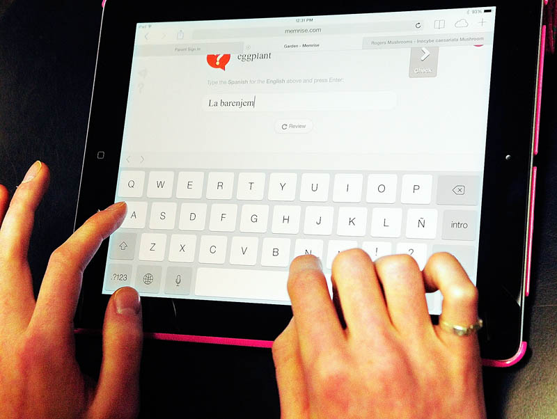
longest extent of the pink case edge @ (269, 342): 24.3cm.
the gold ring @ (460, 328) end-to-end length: 1.8cm.
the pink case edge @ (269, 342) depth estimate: 48.7cm.
